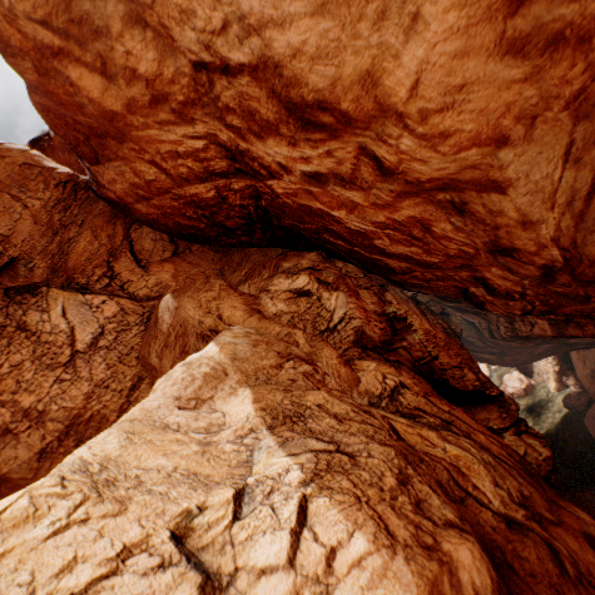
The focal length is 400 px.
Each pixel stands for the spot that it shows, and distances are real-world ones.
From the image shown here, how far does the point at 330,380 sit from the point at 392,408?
1.75 metres

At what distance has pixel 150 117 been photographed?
11.7 metres

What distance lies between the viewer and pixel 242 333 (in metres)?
11.6

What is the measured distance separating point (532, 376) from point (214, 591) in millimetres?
35732

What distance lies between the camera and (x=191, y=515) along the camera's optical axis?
6.08 meters

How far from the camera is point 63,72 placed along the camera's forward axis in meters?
10.7

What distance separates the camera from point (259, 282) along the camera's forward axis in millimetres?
14948

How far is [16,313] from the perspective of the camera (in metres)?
14.2

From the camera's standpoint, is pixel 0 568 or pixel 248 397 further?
pixel 248 397

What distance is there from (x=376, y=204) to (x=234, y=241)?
874 centimetres

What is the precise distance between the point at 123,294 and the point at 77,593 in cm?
1252

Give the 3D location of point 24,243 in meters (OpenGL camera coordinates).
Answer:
(-11.78, 2.30, -17.12)

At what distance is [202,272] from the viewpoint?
18176 millimetres

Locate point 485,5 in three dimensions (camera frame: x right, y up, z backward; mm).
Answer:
(3324, 5164, -7302)

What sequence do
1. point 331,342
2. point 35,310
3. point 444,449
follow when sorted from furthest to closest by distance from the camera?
1. point 35,310
2. point 331,342
3. point 444,449

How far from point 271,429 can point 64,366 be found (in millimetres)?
9425

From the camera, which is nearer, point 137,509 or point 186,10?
point 137,509

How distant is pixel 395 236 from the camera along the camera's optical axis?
1244 cm

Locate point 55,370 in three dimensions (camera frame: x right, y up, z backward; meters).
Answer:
(-8.19, -2.48, -13.36)

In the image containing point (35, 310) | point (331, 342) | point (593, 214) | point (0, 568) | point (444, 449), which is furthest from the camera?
point (35, 310)

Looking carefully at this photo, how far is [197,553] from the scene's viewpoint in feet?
18.4

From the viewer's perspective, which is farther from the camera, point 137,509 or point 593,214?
point 593,214

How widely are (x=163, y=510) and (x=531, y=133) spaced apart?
33.6 feet
